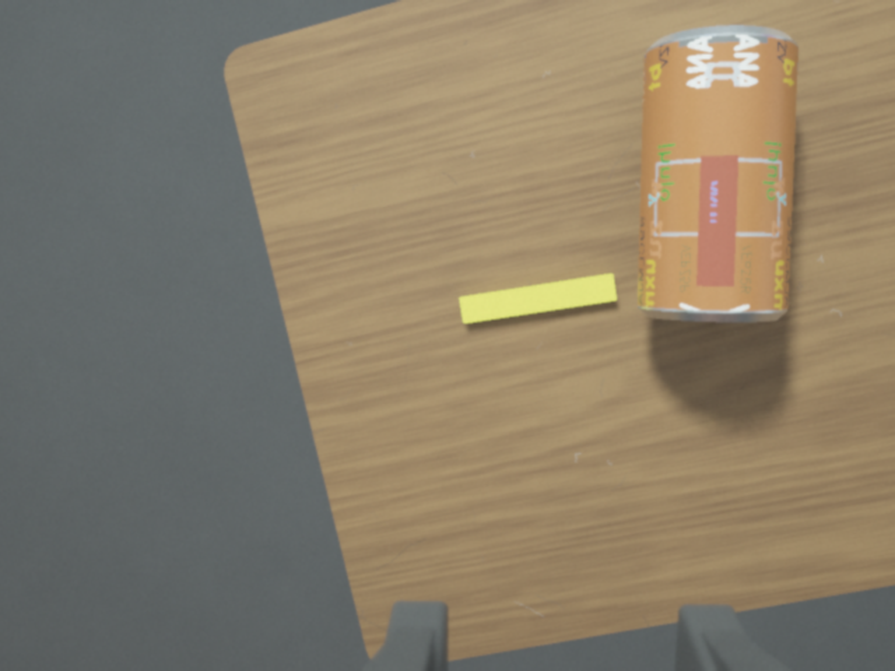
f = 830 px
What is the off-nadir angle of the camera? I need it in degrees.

11

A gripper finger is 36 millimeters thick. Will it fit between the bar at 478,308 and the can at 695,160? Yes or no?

No

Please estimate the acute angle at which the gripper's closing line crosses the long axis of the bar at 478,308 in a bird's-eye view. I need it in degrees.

10

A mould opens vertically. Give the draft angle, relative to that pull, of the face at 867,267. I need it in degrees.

90

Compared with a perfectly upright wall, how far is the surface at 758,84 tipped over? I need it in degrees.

69

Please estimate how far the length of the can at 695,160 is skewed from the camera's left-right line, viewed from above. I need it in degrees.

90

